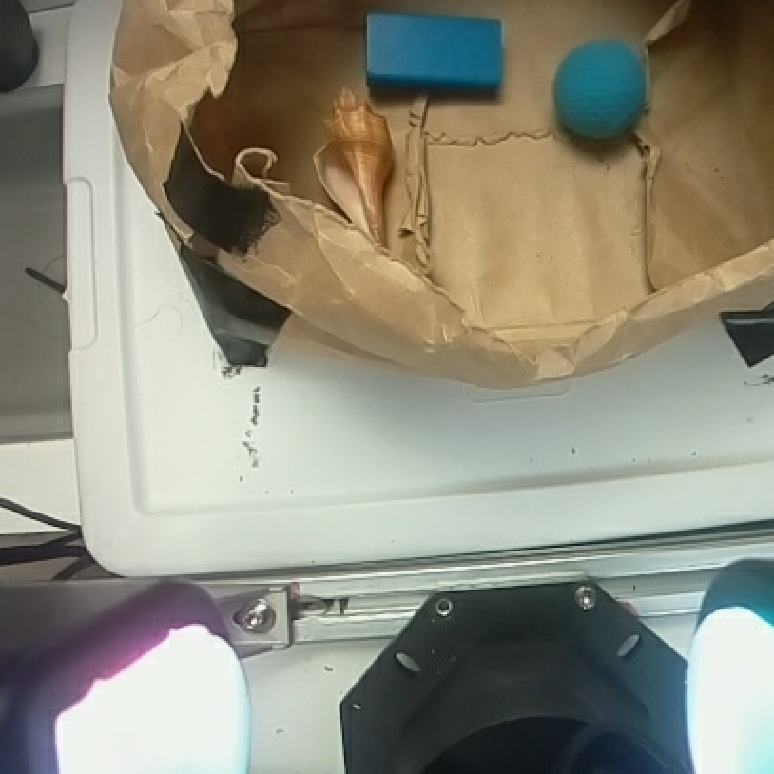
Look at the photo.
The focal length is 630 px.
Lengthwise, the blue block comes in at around 6.1 centimetres.
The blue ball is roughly 3.9 centimetres across.
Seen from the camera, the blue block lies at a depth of 27.8 centimetres.
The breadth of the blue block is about 3.3 centimetres.
